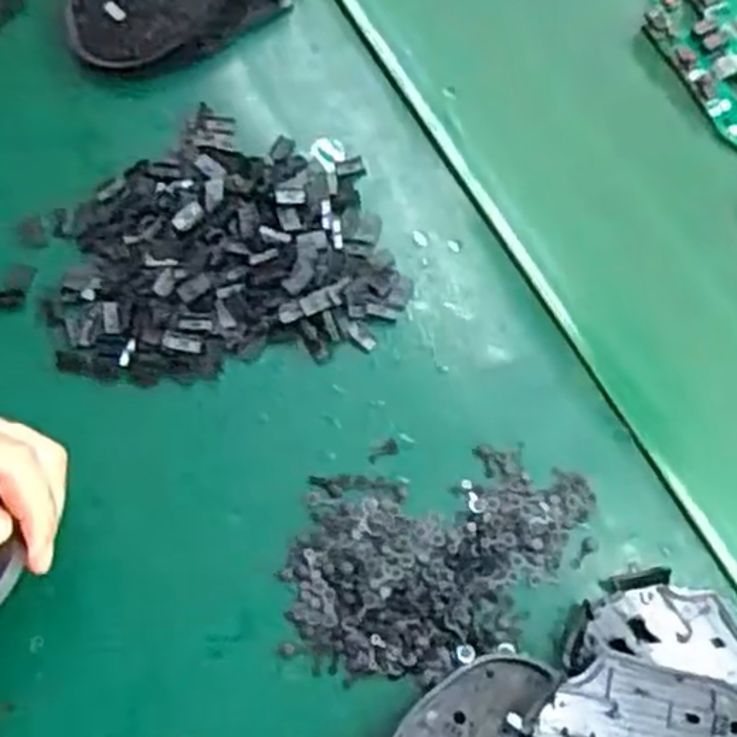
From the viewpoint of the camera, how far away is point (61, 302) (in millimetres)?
431

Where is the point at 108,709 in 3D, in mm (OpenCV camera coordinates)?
(-110, 144, 386)

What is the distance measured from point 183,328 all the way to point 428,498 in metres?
0.13

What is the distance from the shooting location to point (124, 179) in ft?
1.46

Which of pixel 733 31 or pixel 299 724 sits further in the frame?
pixel 733 31

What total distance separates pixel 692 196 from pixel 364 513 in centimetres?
21.3

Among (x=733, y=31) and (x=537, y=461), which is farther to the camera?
(x=733, y=31)

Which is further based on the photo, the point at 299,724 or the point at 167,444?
the point at 167,444

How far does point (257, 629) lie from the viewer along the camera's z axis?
388mm

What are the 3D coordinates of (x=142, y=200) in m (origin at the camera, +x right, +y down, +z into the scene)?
(-0.102, -0.075, 0.436)

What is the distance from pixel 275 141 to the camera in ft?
1.46

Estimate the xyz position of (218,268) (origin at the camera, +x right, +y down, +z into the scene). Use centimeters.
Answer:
(-6.6, -4.3, 41.8)

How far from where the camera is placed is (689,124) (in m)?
0.45

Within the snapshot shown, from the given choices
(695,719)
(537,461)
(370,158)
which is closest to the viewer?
(695,719)

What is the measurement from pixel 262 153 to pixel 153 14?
86mm

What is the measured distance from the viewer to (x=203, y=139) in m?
0.44

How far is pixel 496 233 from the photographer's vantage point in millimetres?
440

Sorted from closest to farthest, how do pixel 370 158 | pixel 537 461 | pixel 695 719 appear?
pixel 695 719, pixel 537 461, pixel 370 158

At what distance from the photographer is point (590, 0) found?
0.47 meters

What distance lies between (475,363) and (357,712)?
0.16 meters

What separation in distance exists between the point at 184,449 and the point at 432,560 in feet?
0.40

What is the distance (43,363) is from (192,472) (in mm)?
86

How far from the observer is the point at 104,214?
44.0 centimetres
